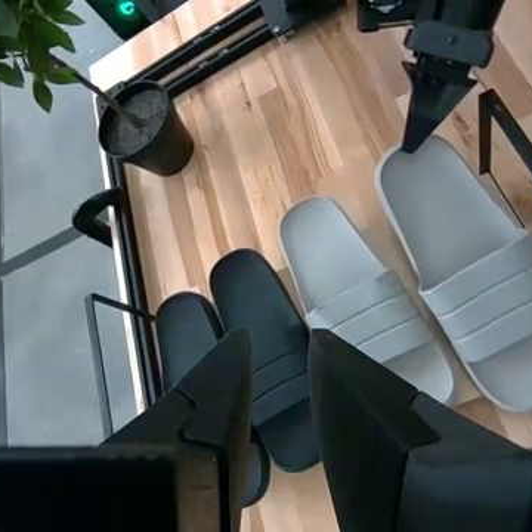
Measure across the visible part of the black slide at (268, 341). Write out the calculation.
Real size ~ 23.9 cm
Edge pixels: (239, 251), (310, 467)
Size in the image = sqrt((310 - 239)**2 + (467 - 251)**2) = 227 px
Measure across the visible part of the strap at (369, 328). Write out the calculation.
Real size ~ 7.2 cm
Edge pixels: (349, 290), (387, 360)
Size in the image = sqrt((387 - 349)**2 + (360 - 290)**2) = 80 px
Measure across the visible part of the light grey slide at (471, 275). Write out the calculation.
Real size ~ 9.8 cm
Edge pixels: (426, 303), (529, 240)
Size in the image = sqrt((529 - 426)**2 + (303 - 240)**2) = 121 px
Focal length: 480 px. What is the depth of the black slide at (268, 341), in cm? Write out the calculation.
Depth = focal length * real size / size in the image = 480 * 23.9 / 227 = 50.5 cm
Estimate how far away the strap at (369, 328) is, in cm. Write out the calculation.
Depth = focal length * real size / size in the image = 480 * 7.2 / 80 = 43.2 cm
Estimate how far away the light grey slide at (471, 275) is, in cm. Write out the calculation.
Depth = focal length * real size / size in the image = 480 * 9.8 / 121 = 38.9 cm
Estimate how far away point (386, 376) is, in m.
0.080
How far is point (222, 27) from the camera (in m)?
0.764
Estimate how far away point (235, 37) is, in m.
0.763
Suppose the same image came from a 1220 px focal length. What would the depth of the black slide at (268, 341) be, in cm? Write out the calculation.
Depth = focal length * real size / size in the image = 1220 * 23.9 / 227 = 128.4 cm
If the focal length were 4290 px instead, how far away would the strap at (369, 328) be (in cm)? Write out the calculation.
Depth = focal length * real size / size in the image = 4290 * 7.2 / 80 = 386.1 cm
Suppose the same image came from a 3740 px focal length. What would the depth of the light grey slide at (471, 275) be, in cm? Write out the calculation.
Depth = focal length * real size / size in the image = 3740 * 9.8 / 121 = 302.9 cm
